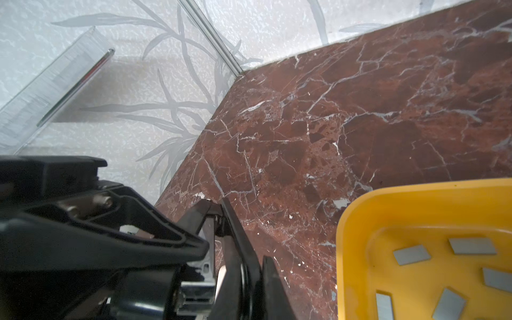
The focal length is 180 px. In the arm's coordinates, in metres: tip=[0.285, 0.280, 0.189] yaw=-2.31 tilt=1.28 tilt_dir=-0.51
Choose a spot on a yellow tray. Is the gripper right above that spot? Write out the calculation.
Yellow tray: at (395, 218)
Spot straight below the gripper: (247, 264)
Error right in the image ≈ 0.082 m
Error up in the image ≈ 0.061 m
Image right, in the arm's axes = (cos(yaw), sin(yaw)) = (cos(-2.31), sin(-2.31)) = (-0.674, -0.739)
Image up, in the arm's axes = (-sin(yaw), cos(yaw)) = (0.739, -0.674)
Move = error right · image right + error up · image up = 0.082 · (-0.674, -0.739) + 0.061 · (0.739, -0.674) = (-0.010, -0.102) m
Goal = tip + move = (0.285, 0.280) + (-0.010, -0.102) = (0.275, 0.178) m
Distance to move = √((-0.010)² + (-0.102)²) = 0.102 m
Lined up (within 0.02 m)? 0.102 ≥ 0.02, so no
